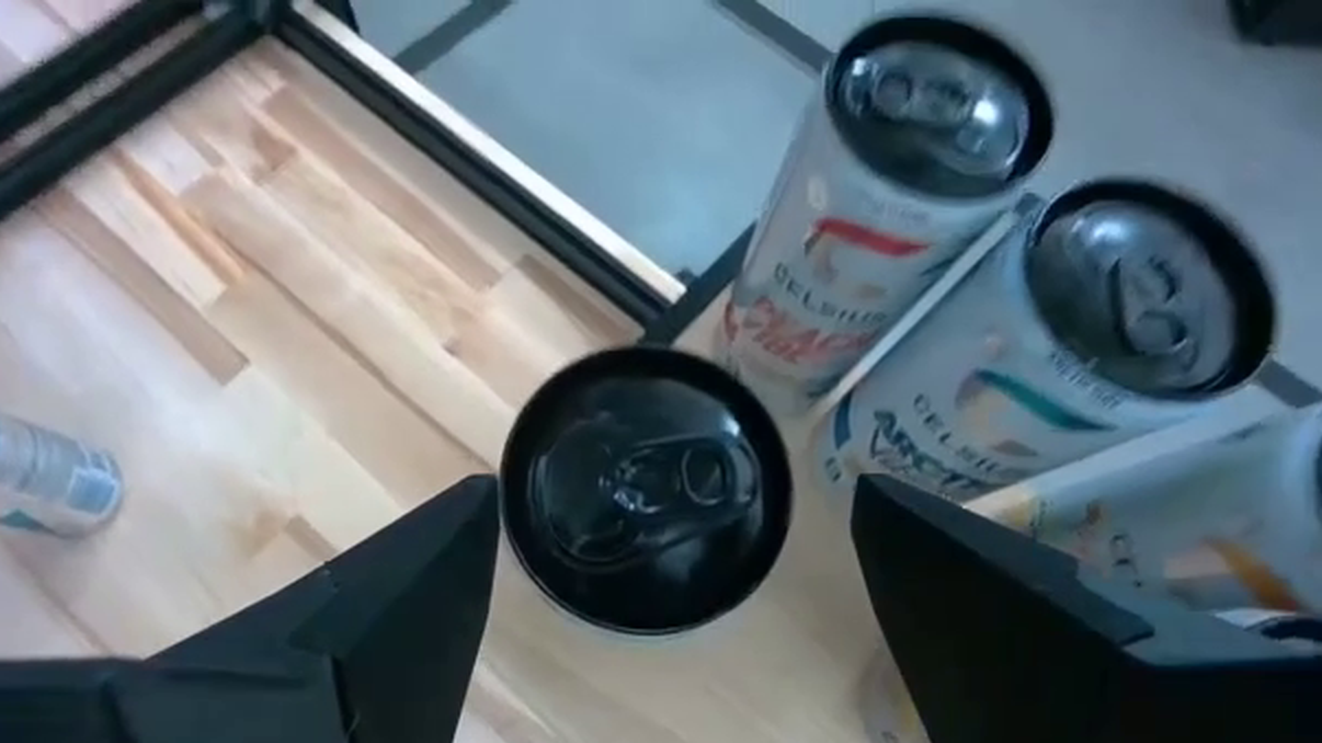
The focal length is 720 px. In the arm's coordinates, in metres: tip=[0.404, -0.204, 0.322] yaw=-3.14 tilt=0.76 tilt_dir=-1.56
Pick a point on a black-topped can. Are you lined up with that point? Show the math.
Black-topped can: pixel (645, 487)
Going straight down, the gripper lands at: (682, 541)
Offset right in the image ≈ -0.007 m
Offset up in the image ≈ 0.010 m
Image right, in the arm's axes = (cos(yaw), sin(yaw)) = (cos(-3.14), sin(-3.14)) = (-1.000, -0.002)
Image up, in the arm's axes = (-sin(yaw), cos(yaw)) = (0.002, -1.000)
Move = offset right × image right + offset up × image up = -0.007 × (-1.000, -0.002) + 0.010 × (0.002, -1.000) = (0.007, -0.010) m
Goal = tip + move = (0.404, -0.204) + (0.007, -0.010) = (0.411, -0.214) m
Length of the move = √(0.007² + (-0.010)²) = 0.012 m
Lined up (within 0.02 m)? 0.012 < 0.02, so yes
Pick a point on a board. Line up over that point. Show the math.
Board: pixel (807, 702)
Going straight down, the gripper lands at: (682, 541)
Offset right in the image ≈ 0.055 m
Offset up in the image ≈ -0.031 m
Image right, in the arm's axes = (cos(yaw), sin(yaw)) = (cos(-3.14), sin(-3.14)) = (-1.000, -0.002)
Image up, in the arm's axes = (-sin(yaw), cos(yaw)) = (0.002, -1.000)
Move = offset right × image right + offset up × image up = 0.055 × (-1.000, -0.002) + (-0.031) × (0.002, -1.000) = (-0.055, 0.031) m
Goal = tip + move = (0.404, -0.204) + (-0.055, 0.031) = (0.349, -0.173) m
Length of the move = √((-0.055)² + 0.031²) = 0.063 m
Lined up to begin with (within 0.02 m)? 0.063 ≥ 0.02, so no
